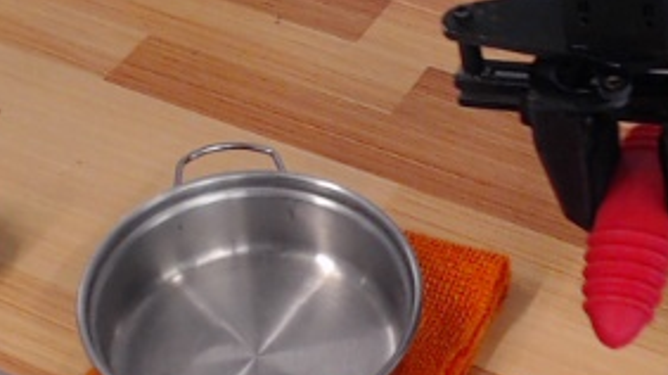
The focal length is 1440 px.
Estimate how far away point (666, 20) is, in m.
0.351
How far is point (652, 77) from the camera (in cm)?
38.3
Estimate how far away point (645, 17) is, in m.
0.353
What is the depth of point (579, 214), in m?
0.410
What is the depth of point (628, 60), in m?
0.362
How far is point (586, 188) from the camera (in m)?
0.400
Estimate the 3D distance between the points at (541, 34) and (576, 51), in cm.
1.3
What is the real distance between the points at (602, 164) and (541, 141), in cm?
2.9
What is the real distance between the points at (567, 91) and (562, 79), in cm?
0.3
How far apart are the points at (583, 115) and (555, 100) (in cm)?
0.9
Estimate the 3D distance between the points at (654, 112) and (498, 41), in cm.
4.6
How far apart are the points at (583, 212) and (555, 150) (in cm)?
2.5
